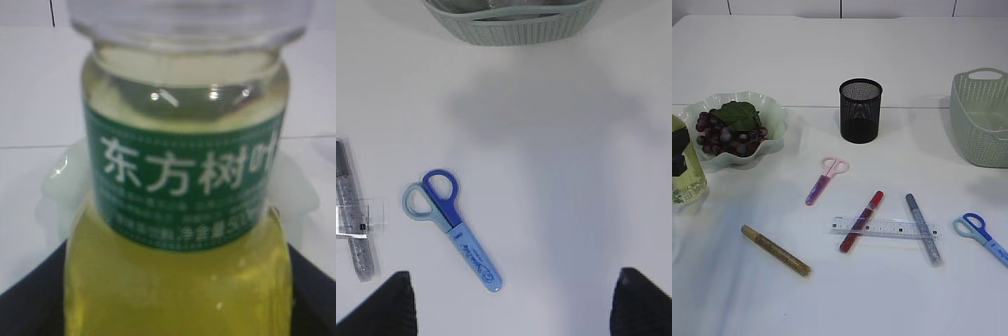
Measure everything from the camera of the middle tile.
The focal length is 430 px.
- Given the gripper's current pointing direction, how far ahead of the fingertips is the blue scissors located at <452, 228>?
- 23.9 centimeters.
- gripper axis vs the blue scissors located at <452, 228>: inside 5 centimeters?
- No.
